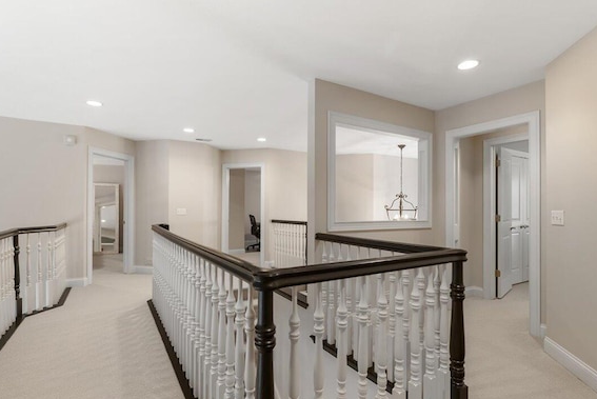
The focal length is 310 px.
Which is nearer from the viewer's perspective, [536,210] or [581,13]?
[581,13]

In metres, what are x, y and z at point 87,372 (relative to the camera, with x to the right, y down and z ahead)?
(-1.56, 1.28, 2.21)

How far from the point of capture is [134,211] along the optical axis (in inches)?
230

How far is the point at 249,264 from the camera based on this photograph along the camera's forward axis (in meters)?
1.21

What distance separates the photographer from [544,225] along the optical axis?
2998 millimetres

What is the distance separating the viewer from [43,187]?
15.0ft

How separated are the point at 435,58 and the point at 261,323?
2578 mm

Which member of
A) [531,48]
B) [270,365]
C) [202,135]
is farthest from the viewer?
[202,135]

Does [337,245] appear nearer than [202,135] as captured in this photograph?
Yes

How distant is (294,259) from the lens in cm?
578

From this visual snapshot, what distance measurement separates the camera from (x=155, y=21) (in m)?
2.11

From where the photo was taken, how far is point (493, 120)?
350 centimetres

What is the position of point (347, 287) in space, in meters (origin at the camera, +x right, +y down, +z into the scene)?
(0.39, 0.71, 2.47)

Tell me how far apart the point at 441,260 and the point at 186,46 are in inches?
93.6

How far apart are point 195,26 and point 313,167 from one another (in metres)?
1.51

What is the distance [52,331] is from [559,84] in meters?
5.03

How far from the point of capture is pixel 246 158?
6.84 meters

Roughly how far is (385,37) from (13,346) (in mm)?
3976

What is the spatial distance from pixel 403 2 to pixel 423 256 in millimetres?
1505

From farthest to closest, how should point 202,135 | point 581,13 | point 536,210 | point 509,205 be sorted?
point 202,135, point 509,205, point 536,210, point 581,13

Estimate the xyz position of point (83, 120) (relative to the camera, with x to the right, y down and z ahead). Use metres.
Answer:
(-3.19, -1.17, 4.53)

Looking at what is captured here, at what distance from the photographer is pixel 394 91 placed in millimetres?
3391

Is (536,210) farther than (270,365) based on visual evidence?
Yes
